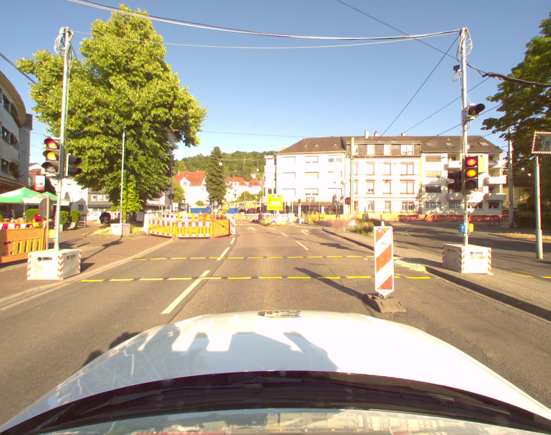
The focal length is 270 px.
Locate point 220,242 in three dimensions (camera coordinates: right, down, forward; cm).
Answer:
(-283, 125, 1370)

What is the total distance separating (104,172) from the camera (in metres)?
18.3

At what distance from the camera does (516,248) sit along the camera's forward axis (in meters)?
12.1

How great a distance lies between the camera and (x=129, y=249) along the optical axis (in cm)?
1093

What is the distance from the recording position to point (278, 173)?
49.8 meters

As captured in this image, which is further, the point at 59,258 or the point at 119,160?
the point at 119,160

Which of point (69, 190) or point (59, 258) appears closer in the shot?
point (59, 258)

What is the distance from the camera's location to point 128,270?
23.8 feet

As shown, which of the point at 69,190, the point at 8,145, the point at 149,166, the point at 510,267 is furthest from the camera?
the point at 69,190

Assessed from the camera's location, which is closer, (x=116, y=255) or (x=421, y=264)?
(x=421, y=264)

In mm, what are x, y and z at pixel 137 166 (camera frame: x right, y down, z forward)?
(-7883, -2877, 15064)

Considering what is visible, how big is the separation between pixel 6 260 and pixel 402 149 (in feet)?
168

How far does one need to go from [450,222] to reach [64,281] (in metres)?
43.8

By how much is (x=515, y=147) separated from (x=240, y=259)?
61.4 ft

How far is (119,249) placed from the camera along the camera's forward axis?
1093 centimetres

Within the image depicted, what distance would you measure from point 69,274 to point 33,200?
47.4 ft

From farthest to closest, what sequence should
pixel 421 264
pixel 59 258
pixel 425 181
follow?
pixel 425 181
pixel 421 264
pixel 59 258

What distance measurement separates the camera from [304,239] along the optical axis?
14.8 meters

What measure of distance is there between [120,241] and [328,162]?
4051cm

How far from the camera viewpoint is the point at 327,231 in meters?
20.2

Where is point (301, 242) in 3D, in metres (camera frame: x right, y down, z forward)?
(1.25, 1.20, 12.91)

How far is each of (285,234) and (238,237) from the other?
3.54 meters

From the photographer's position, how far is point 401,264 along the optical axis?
7.63 meters
